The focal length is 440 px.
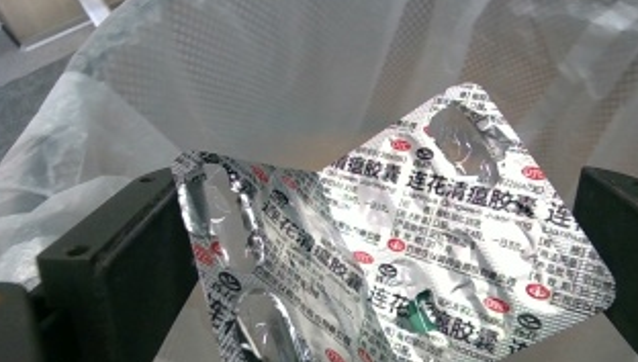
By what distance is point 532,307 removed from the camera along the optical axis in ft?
0.237

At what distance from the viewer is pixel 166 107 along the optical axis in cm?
17.9

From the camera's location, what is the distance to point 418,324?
81 millimetres

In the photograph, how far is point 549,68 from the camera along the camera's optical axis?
0.654ft

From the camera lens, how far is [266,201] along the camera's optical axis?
0.084 metres

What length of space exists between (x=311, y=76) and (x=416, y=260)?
0.169 metres

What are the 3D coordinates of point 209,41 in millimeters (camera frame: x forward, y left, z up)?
(187, 44, 57)

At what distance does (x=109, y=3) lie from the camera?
1557 millimetres

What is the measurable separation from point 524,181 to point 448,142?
1.6 centimetres

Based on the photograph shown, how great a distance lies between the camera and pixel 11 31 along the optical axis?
1.478 meters

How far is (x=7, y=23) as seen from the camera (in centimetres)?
149.5

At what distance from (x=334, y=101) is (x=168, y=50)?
106 mm

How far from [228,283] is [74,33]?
1.689 m

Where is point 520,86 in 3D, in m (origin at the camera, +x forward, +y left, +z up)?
(0.221, -0.104, 0.048)

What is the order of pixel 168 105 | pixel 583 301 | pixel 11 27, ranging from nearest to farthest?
pixel 583 301
pixel 168 105
pixel 11 27

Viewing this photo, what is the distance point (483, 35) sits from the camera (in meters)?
0.206

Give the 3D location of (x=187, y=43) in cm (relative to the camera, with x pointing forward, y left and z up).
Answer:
(17.9, 5.1, 5.3)

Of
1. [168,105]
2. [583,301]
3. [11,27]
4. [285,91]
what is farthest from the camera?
[11,27]

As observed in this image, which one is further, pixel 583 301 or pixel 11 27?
pixel 11 27

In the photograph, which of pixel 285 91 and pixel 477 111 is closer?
pixel 477 111

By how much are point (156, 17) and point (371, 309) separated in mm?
134

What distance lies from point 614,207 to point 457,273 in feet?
0.120

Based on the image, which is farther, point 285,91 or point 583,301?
point 285,91
